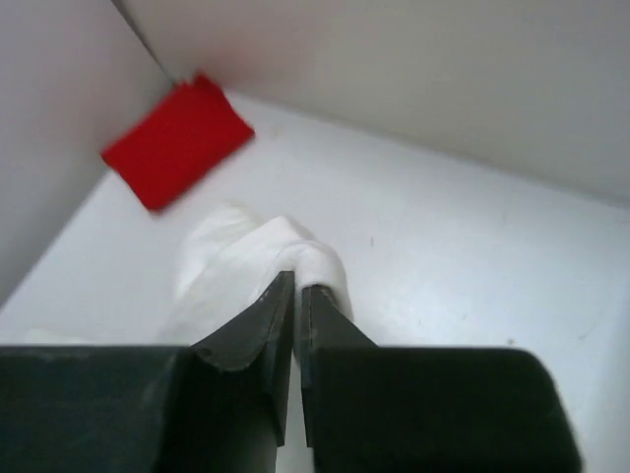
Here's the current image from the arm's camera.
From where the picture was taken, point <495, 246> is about 0.511 metres away.
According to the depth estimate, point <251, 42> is 0.564 metres from the camera.
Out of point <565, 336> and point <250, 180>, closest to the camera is point <565, 336>.
